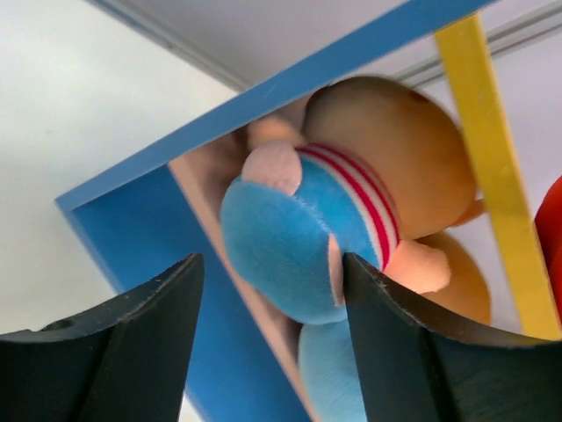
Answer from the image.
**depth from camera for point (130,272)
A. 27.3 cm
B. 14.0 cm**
A

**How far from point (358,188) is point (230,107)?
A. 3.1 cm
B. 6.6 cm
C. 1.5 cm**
B

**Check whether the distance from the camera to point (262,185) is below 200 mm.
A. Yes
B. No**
A

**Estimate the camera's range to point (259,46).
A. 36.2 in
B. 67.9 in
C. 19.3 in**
C

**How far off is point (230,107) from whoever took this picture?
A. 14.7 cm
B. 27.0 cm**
A

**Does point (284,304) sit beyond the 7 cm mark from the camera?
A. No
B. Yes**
B

